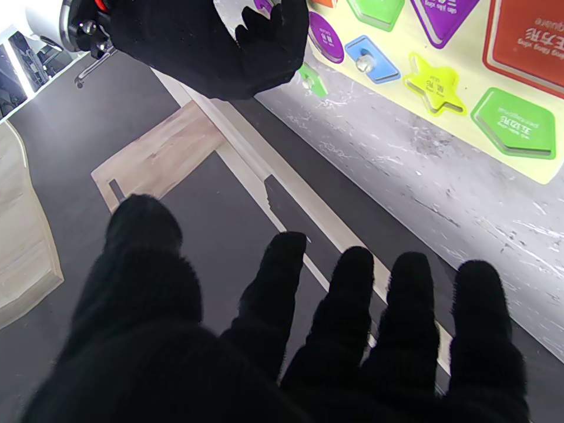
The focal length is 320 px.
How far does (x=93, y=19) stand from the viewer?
0.219 m

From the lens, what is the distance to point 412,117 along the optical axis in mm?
261

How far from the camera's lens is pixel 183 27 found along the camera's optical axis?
8.64 inches

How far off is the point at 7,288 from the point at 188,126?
1.877 feet

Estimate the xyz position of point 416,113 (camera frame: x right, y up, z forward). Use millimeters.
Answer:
(103, 75, 244)

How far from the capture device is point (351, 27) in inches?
8.97

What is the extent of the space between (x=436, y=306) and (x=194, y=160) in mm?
564

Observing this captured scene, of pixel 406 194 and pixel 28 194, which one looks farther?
pixel 28 194

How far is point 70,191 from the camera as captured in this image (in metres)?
0.818

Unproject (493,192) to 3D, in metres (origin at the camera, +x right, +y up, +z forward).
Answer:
(0.165, 0.014, 0.246)

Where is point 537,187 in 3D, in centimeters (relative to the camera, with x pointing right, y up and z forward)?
(16.3, 1.5, 20.1)

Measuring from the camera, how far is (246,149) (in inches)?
27.46

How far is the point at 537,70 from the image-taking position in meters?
0.141

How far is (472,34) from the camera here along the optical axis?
154 millimetres

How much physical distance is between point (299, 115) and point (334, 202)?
169mm

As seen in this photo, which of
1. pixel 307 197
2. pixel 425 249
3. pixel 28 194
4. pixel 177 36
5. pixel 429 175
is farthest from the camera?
pixel 28 194

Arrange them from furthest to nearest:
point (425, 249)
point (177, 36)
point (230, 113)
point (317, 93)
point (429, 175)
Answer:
point (230, 113) → point (425, 249) → point (317, 93) → point (429, 175) → point (177, 36)

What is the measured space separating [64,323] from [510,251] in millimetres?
814

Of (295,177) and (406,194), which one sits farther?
(295,177)

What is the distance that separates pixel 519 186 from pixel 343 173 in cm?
38.3

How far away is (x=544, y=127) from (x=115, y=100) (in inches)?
38.54

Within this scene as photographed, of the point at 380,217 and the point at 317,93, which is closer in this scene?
the point at 317,93

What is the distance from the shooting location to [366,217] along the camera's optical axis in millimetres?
561
